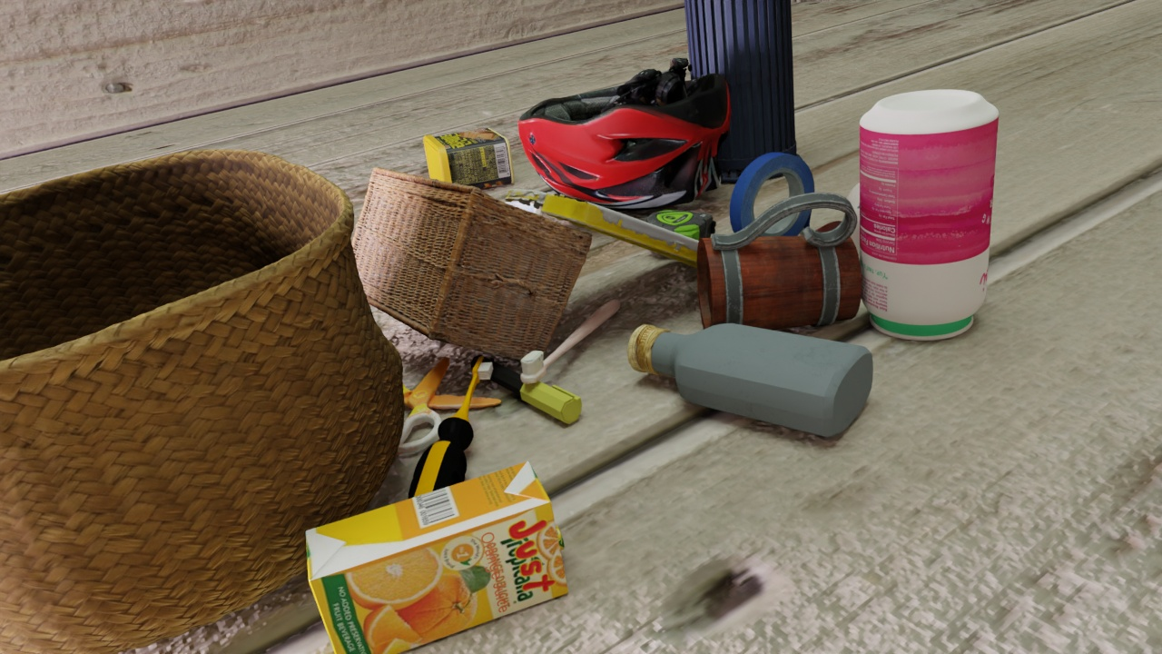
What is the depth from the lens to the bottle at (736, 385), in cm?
56.3
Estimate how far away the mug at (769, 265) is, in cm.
63.2
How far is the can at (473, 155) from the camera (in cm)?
120.3
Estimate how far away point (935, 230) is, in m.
0.558
